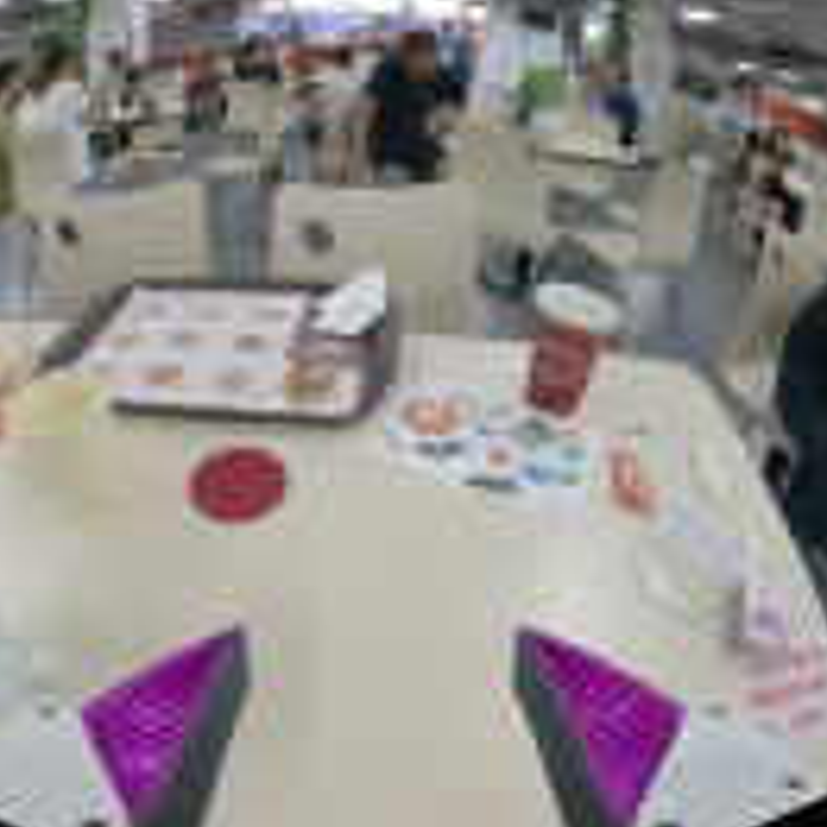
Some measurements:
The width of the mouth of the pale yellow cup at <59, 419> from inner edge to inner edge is 0.085 m.
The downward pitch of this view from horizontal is 39 deg.
